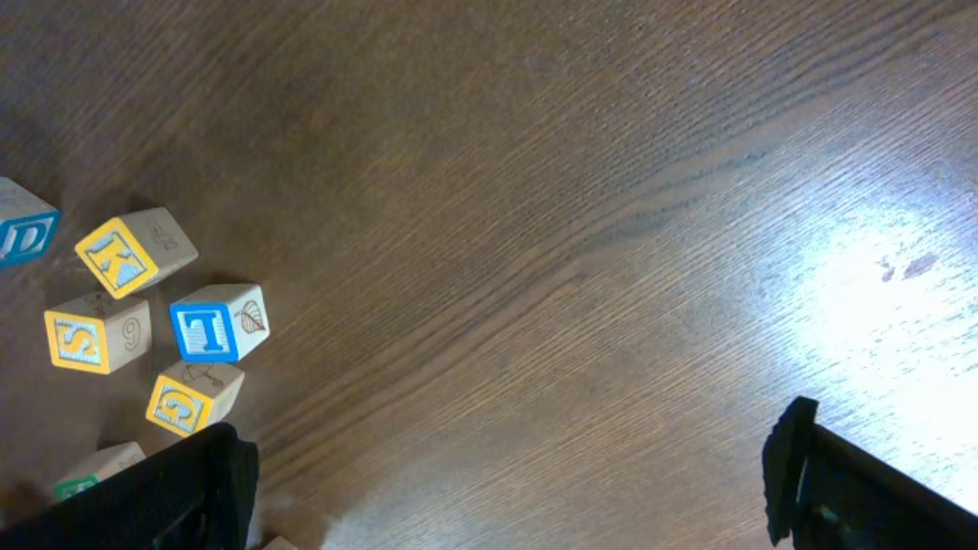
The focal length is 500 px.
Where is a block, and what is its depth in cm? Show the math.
Position in the image: (138, 249)
Edge pixels: (115, 218), (157, 282)
Apparent size = √((157 - 115)² + (282 - 218)²) = 77 px
Actual size ≈ 3.3 cm
Depth = focal length · actual size / apparent size = 500 · 3.3 / 77 = 21.4 cm
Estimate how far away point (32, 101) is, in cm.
24.1
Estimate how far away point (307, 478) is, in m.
0.292
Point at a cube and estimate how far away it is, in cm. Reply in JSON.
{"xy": [219, 318], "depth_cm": 23.2}
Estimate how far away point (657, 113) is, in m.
0.220
